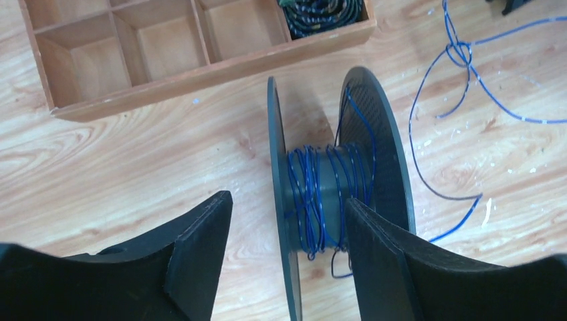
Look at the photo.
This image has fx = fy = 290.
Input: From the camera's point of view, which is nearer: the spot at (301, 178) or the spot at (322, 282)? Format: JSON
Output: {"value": "spot at (301, 178)"}
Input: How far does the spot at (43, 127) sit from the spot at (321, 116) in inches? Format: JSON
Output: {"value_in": 13.1}
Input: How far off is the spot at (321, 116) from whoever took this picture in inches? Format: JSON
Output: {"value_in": 13.2}
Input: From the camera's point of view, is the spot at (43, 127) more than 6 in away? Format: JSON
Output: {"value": true}
